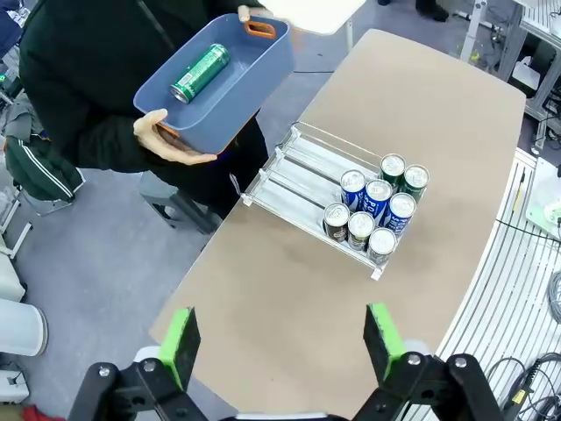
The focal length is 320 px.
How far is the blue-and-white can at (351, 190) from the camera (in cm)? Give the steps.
Physical size: about 4.3 cm
Endpoints: (341, 190), (363, 190)
Apparent size = 363 - 341 = 22 px
Distance = focal length * physical size / apparent size = 320 * 4.3 / 22 = 62.5 cm
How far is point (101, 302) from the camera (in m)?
1.72
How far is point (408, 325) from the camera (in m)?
0.62
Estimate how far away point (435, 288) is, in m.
0.63
